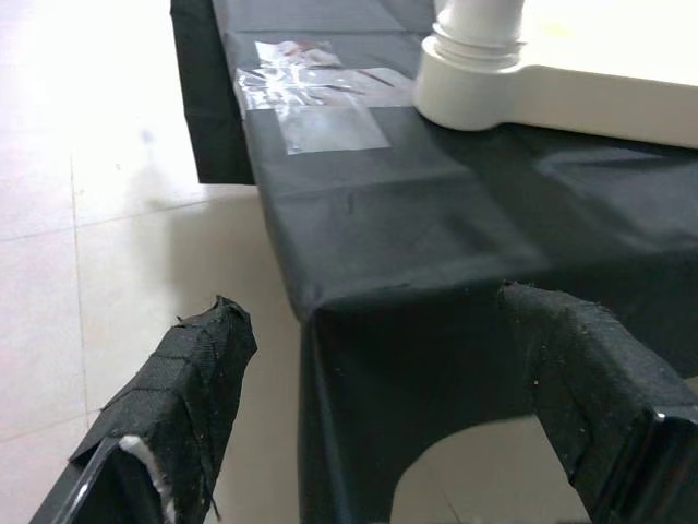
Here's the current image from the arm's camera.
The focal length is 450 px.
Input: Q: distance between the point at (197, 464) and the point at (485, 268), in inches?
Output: roughly 5.4 in
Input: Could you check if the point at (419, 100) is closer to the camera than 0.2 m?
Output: nope
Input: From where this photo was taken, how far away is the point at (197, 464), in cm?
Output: Maybe 7.4 cm.
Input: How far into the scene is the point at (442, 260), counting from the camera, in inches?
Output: Somewhere near 7.2 in.
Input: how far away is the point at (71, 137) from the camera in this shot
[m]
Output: It's about 1.242 m away.
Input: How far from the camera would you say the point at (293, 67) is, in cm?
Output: Roughly 30.4 cm from the viewpoint.
